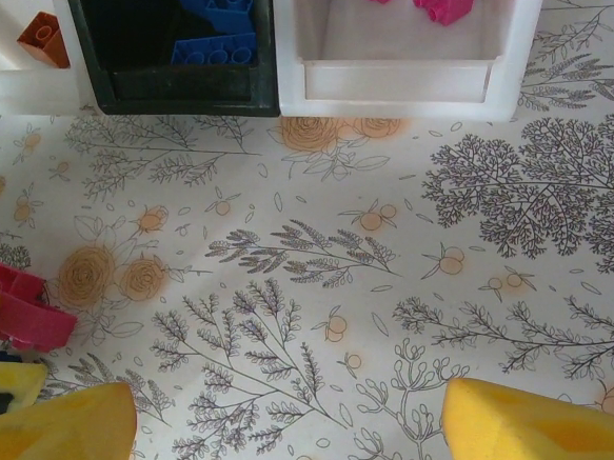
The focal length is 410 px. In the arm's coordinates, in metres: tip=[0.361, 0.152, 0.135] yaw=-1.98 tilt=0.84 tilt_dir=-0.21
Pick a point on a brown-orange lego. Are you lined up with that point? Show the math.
Brown-orange lego: at (41, 39)
Where the gripper would land if it went straight down: (342, 405)
Gap right in the image ~ -0.205 m
Gap up in the image ~ 0.262 m
Image right, in the arm's axes = (cos(yaw), sin(yaw)) = (cos(-1.98), sin(-1.98)) = (-0.398, -0.917)
Image up, in the arm's axes = (-sin(yaw), cos(yaw)) = (0.917, -0.398)
Move = gap right * image right + gap up * image up = -0.205 * (-0.398, -0.917) + 0.262 * (0.917, -0.398) = (0.322, 0.084) m
Target = tip + move = (0.361, 0.152) + (0.322, 0.084) = (0.683, 0.236) m
Distance to move = sqrt(0.322**2 + 0.084**2) = 0.333 m
Lined up (within 0.02 m)? 0.333 >= 0.02, so no
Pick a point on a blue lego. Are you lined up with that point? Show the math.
Blue lego: at (231, 50)
Where the gripper would land if it went straight down: (342, 405)
Gap right in the image ~ -0.053 m
Gap up in the image ~ 0.213 m
Image right, in the arm's axes = (cos(yaw), sin(yaw)) = (cos(-1.98), sin(-1.98)) = (-0.398, -0.917)
Image up, in the arm's axes = (-sin(yaw), cos(yaw)) = (0.917, -0.398)
Move = gap right * image right + gap up * image up = -0.053 * (-0.398, -0.917) + 0.213 * (0.917, -0.398) = (0.216, -0.036) m
Target = tip + move = (0.361, 0.152) + (0.216, -0.036) = (0.577, 0.116) m
Distance to move = sqrt(0.216**2 + (-0.036)**2) = 0.219 m
Lined up (within 0.02 m)? 0.219 >= 0.02, so no
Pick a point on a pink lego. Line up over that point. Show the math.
Pink lego: at (453, 8)
Where the gripper would land if it went straight down: (342, 405)
Gap right in the image ~ 0.086 m
Gap up in the image ~ 0.222 m
Image right, in the arm's axes = (cos(yaw), sin(yaw)) = (cos(-1.98), sin(-1.98)) = (-0.398, -0.917)
Image up, in the arm's axes = (-sin(yaw), cos(yaw)) = (0.917, -0.398)
Move = gap right * image right + gap up * image up = 0.086 * (-0.398, -0.917) + 0.222 * (0.917, -0.398) = (0.169, -0.167) m
Target = tip + move = (0.361, 0.152) + (0.169, -0.167) = (0.530, -0.015) m
Distance to move = sqrt(0.169**2 + (-0.167)**2) = 0.238 m
Lined up to begin with (within 0.02 m)? 0.238 >= 0.02, so no
